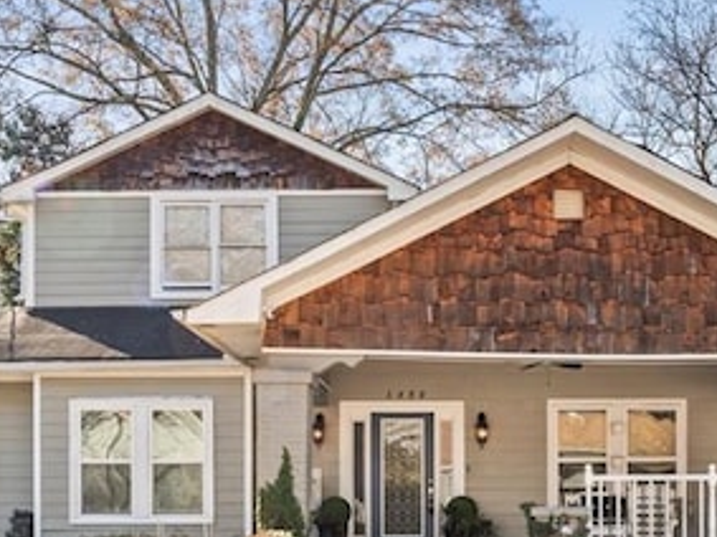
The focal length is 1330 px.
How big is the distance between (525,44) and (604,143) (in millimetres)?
18223

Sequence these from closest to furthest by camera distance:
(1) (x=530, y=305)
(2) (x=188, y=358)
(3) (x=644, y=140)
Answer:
(1) (x=530, y=305) → (2) (x=188, y=358) → (3) (x=644, y=140)

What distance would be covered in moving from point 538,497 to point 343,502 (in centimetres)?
260

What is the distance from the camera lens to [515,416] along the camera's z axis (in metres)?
17.6

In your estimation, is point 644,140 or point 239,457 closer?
point 239,457

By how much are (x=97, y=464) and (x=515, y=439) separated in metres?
5.36

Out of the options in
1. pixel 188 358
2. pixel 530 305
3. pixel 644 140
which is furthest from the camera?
pixel 644 140

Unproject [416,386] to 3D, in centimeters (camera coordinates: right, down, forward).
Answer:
(78, 157, 1767)

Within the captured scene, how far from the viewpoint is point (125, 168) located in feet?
59.7

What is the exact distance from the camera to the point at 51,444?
16795 millimetres

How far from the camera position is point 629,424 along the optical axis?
1748 cm

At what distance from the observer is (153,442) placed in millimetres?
16646

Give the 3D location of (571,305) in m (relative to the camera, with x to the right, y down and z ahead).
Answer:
(2.11, 0.36, 13.06)

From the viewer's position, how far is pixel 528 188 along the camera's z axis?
43.6 feet

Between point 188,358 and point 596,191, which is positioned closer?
point 596,191

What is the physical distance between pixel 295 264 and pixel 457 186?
1768 millimetres

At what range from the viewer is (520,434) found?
57.7ft

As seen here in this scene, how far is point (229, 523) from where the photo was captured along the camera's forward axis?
16.4 m

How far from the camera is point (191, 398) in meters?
16.6

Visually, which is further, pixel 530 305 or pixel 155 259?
pixel 155 259

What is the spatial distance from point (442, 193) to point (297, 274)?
163 centimetres

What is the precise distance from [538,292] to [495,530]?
5.40m

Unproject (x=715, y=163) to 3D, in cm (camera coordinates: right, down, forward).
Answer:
(790, -233, 2893)
